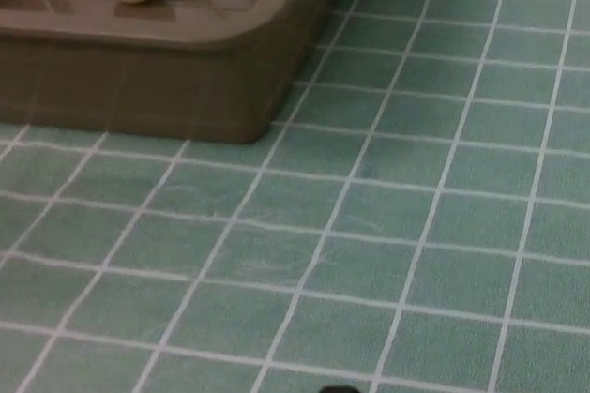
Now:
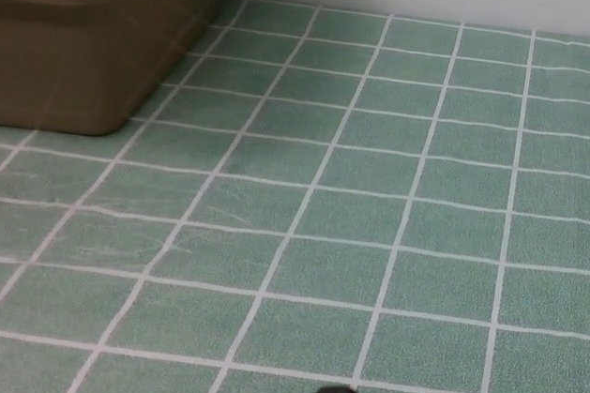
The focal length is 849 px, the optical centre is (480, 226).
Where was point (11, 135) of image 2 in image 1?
[168, 146]
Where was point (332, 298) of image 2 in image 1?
[465, 310]
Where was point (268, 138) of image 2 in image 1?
[395, 137]
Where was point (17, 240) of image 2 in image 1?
[186, 257]
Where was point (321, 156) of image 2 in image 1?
[445, 155]
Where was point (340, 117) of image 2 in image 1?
[461, 110]
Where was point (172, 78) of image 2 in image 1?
[303, 75]
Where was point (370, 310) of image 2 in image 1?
[500, 322]
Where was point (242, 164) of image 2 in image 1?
[374, 168]
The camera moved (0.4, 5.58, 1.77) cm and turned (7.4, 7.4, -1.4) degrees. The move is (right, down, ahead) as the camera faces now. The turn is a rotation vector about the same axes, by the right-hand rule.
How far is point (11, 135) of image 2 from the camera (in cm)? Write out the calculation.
Same point in image 1: (168, 146)
Lens distortion: small
With the camera's turn undone = (168, 146) rotated by (-7.4, -7.4, 1.4) degrees = (39, 245)
Disparity in y = 245 - 135 = 110 px
Pixels from centre = 245 - 226 = 19 px
Depth = (focal length · move down - pixels from centre · move ahead) / disparity = (849 · 5.58 - 19 · 1.77) / 110 = (4737.42 - 33.63) / 110 = 4703.79 / 110 = 42.8 cm
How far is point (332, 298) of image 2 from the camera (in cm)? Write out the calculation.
Same point in image 1: (465, 310)
Lens distortion: small
With the camera's turn undone = (465, 310) rotated by (-7.4, -7.4, 1.4) degrees = (349, 423)
Disparity in y = 423 - 298 = 125 px
Pixels from centre = 423 - 226 = 197 px
Depth = (focal length · move down - pixels from centre · move ahead) / disparity = (849 · 5.58 - 197 · 1.77) / 125 = (4737.42 - 348.69) / 125 = 4388.73 / 125 = 35.1 cm
